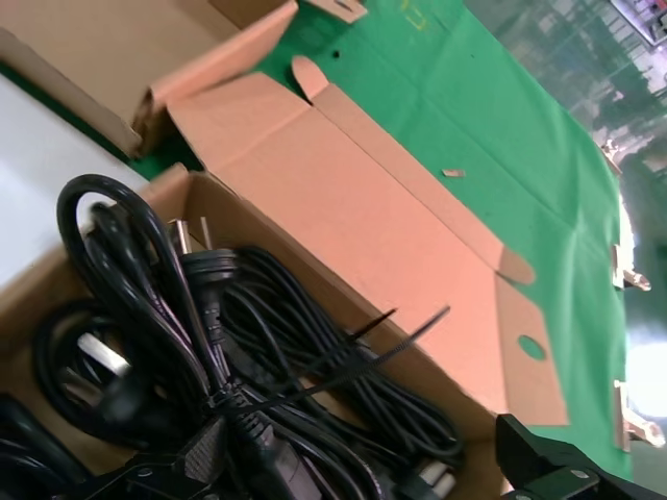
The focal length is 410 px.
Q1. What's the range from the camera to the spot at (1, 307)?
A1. 14.5 cm

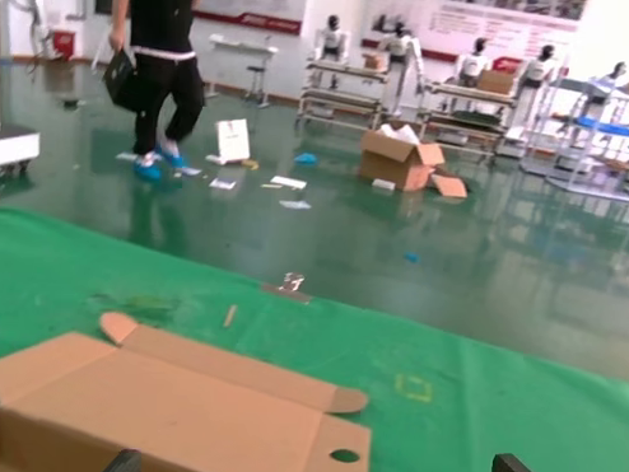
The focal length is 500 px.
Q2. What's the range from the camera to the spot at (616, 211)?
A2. 558.4 cm

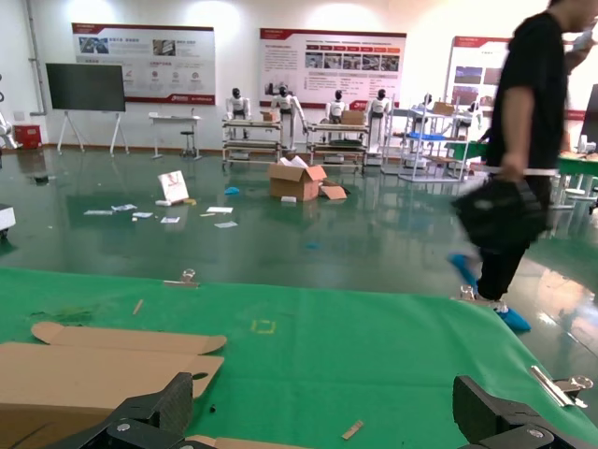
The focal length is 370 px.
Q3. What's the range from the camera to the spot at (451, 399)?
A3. 48.2 cm

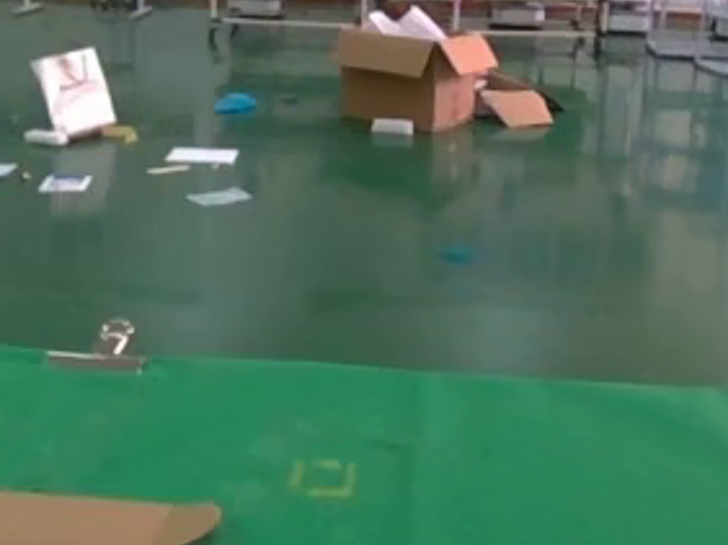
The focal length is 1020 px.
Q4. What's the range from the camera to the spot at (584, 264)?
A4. 329.0 cm

